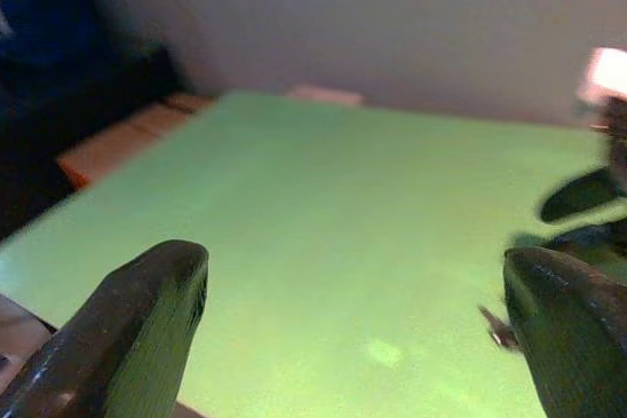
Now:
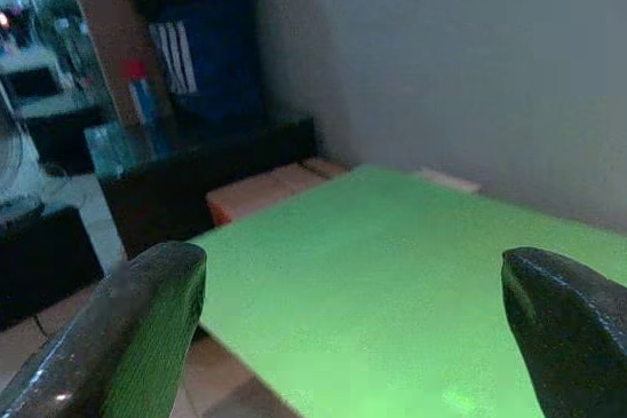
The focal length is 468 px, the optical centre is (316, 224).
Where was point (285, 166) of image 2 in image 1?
[143, 108]
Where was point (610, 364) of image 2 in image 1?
on the gripper
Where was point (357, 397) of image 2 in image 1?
[266, 372]
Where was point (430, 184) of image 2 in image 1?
[310, 103]
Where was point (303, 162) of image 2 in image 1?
[164, 100]
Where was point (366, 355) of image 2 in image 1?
[269, 317]
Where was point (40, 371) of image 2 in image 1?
on the gripper
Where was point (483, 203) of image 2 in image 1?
[368, 114]
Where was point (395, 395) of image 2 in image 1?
[308, 357]
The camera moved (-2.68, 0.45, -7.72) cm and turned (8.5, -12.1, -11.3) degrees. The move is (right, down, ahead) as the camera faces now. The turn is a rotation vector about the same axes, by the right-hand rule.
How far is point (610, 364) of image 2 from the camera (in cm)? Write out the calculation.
Match in image 1: it moves with the camera, so can't triangulate
Estimated depth: about 6.8 cm
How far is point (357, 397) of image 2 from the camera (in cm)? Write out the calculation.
Match in image 1: (266, 372)
Lens distortion: small
Corrected for the turn = (266, 372) rotated by (-8.5, 12.1, 11.3) degrees = (328, 447)
Shift in y = 447 - 397 = 50 px
Pixels from centre = 447 - 224 = 223 px
Depth = (focal length * move down - pixels from centre * move ahead) / shift = (468 * 0.45 - 223 * (-7.72)) / 50 = (210.6 - (-1721.56)) / 50 = 1932.16 / 50 = 38.6 cm
